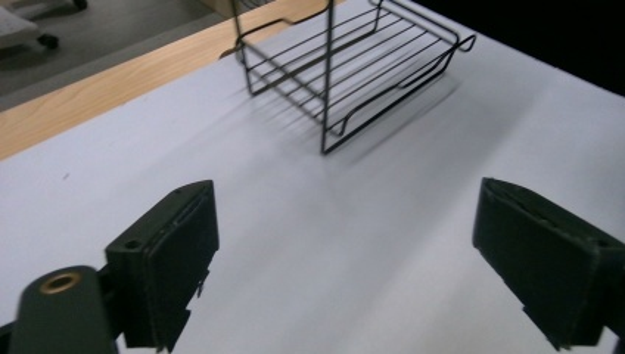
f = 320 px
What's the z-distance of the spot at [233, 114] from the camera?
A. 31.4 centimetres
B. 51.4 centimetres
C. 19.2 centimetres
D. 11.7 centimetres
A. 31.4 centimetres
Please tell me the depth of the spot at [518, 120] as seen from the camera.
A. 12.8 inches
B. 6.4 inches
A. 12.8 inches
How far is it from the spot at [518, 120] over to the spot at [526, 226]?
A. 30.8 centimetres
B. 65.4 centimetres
A. 30.8 centimetres
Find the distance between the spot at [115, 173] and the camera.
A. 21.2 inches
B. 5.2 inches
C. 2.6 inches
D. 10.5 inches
D. 10.5 inches
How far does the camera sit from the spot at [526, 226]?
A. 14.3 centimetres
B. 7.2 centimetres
B. 7.2 centimetres
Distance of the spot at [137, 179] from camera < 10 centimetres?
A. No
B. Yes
A. No
